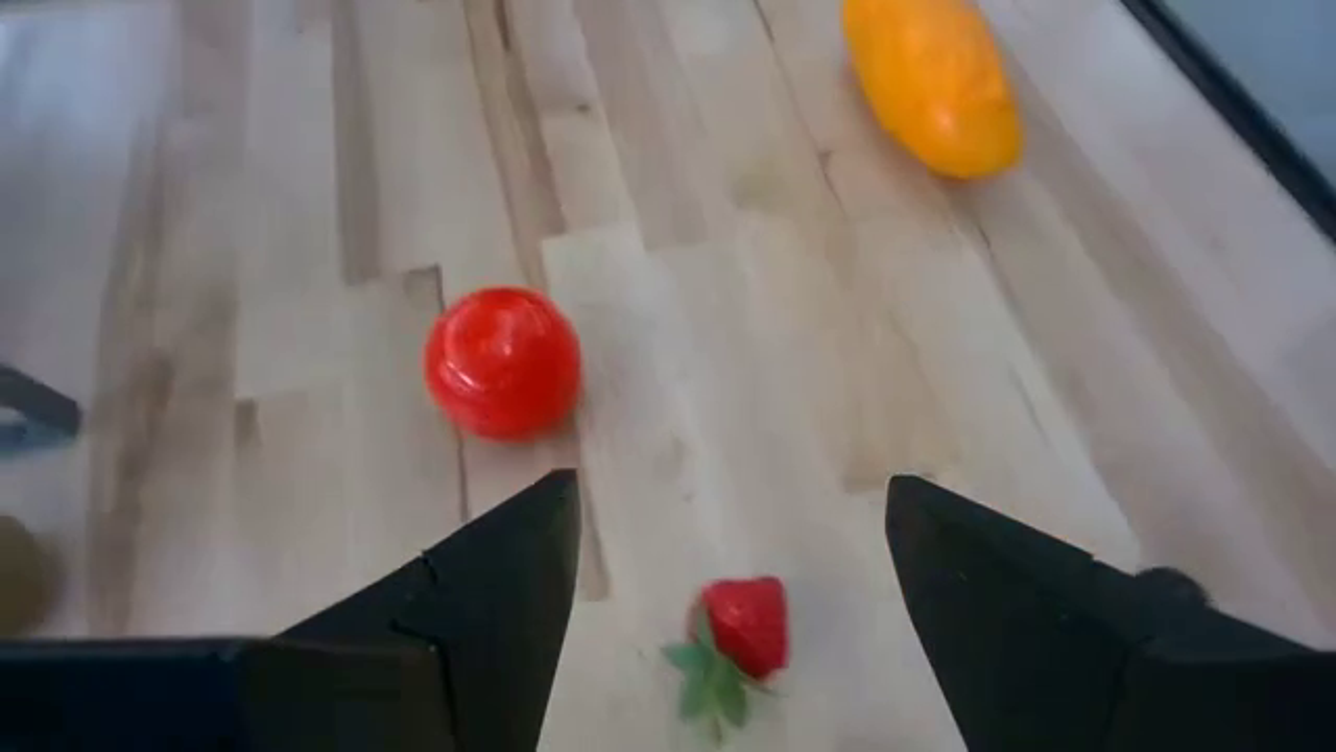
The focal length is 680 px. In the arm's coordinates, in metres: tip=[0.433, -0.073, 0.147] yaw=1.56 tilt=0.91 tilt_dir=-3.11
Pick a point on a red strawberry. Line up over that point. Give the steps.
Red strawberry: at (742, 625)
Spot straight below the gripper: (728, 632)
Error right in the picture ≈ 0.004 m
Error up in the picture ≈ 0.002 m
Picture right, in the arm's axes = (cos(yaw), sin(yaw)) = (cos(1.56), sin(1.56)) = (0.011, 1.000)
Picture up, in the arm's axes = (-sin(yaw), cos(yaw)) = (-1.000, 0.011)
Move = error right · picture right + error up · picture up = 0.004 · (0.011, 1.000) + 0.002 · (-1.000, 0.011) = (-0.002, 0.004) m
Target = tip + move = (0.433, -0.073) + (-0.002, 0.004) = (0.431, -0.069) m
Length of the move = √((-0.002)² + 0.004²) = 0.004 m
Already lined up (within 0.02 m)? 0.004 < 0.02, so yes
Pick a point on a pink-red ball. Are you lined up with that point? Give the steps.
Pink-red ball: at (504, 360)
Spot straight below the gripper: (728, 632)
Error right in the picture ≈ -0.071 m
Error up in the picture ≈ 0.083 m
Picture right, in the arm's axes = (cos(yaw), sin(yaw)) = (cos(1.56), sin(1.56)) = (0.011, 1.000)
Picture up, in the arm's axes = (-sin(yaw), cos(yaw)) = (-1.000, 0.011)
Move = error right · picture right + error up · picture up = -0.071 · (0.011, 1.000) + 0.083 · (-1.000, 0.011) = (-0.084, -0.070) m
Target = tip + move = (0.433, -0.073) + (-0.084, -0.070) = (0.349, -0.143) m
Length of the move = √((-0.084)² + (-0.070)²) = 0.109 m
Lined up (within 0.02 m)? 0.109 ≥ 0.02, so no
